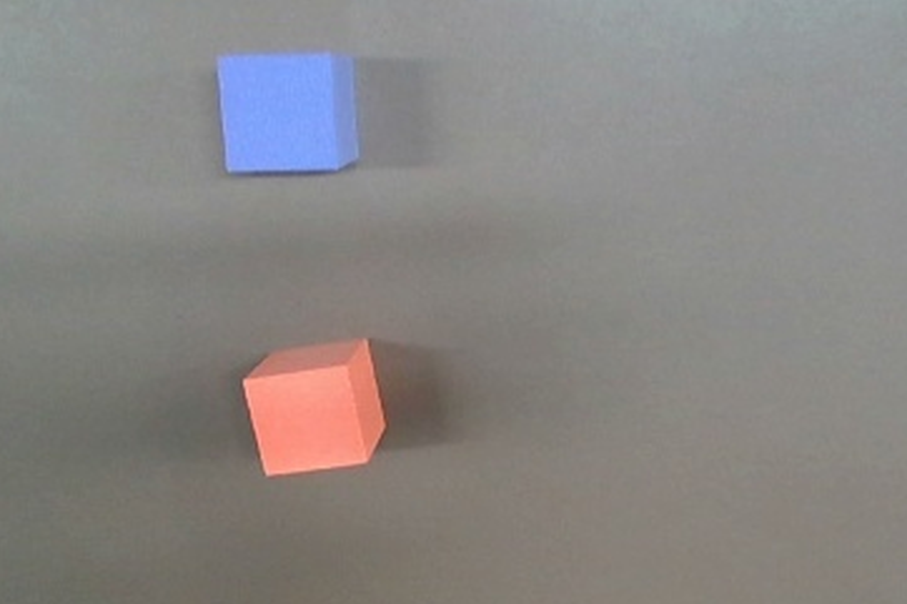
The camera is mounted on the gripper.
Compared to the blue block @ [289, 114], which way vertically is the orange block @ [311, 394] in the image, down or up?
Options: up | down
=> down
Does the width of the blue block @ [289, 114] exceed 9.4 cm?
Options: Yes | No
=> No
